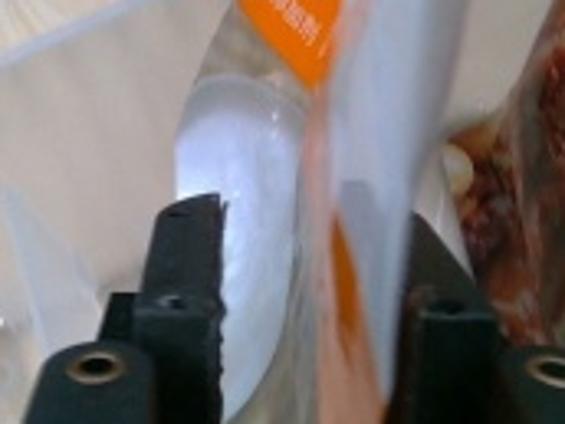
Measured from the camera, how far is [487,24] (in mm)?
231

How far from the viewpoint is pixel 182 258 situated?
3.44 inches

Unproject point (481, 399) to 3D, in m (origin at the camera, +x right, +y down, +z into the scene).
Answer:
(0.021, 0.020, 0.078)

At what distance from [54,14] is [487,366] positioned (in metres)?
0.30

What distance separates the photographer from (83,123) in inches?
7.55

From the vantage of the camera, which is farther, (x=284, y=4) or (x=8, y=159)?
(x=8, y=159)

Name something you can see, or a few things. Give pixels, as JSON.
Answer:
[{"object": "pouch", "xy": [339, 185]}]

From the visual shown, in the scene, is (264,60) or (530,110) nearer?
(264,60)

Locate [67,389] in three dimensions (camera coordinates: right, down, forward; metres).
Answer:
(-0.020, 0.016, 0.065)

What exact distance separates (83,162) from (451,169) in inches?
4.78

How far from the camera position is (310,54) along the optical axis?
132mm

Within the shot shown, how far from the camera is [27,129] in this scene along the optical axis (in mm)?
185

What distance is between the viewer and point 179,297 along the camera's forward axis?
0.08 meters

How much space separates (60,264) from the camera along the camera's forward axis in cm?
22.3

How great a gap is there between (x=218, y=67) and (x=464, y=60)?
10.6 cm

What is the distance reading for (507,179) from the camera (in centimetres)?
21.4
